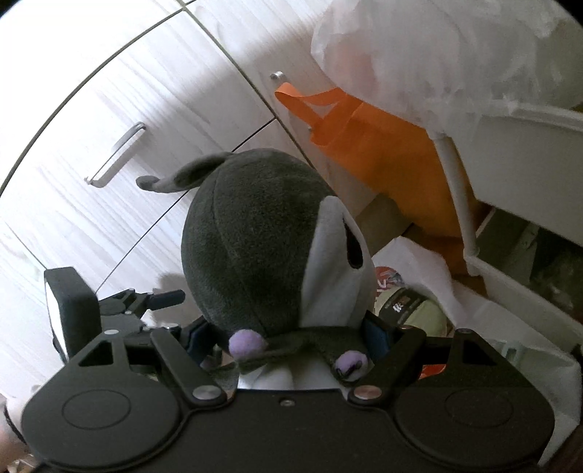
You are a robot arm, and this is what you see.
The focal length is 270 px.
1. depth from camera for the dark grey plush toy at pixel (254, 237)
The dark grey plush toy at pixel (254, 237) is at a depth of 8.9 centimeters.
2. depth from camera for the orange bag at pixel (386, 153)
The orange bag at pixel (386, 153) is at a depth of 31.1 centimeters.
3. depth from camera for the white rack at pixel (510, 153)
The white rack at pixel (510, 153) is at a depth of 13.1 centimeters.
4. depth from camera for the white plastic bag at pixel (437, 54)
The white plastic bag at pixel (437, 54) is at a depth of 9.0 centimeters.
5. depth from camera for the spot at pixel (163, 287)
The spot at pixel (163, 287) is at a depth of 36.7 centimeters.
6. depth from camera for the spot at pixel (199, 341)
The spot at pixel (199, 341) is at a depth of 9.7 centimeters.
